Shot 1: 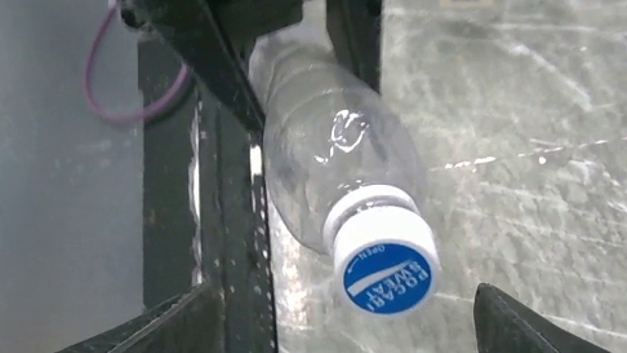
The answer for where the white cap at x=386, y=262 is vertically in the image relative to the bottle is down.
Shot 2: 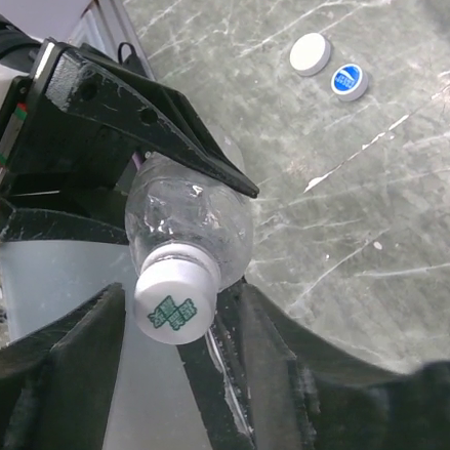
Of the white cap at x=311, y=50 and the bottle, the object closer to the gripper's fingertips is the bottle.
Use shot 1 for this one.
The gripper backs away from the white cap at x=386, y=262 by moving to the left.
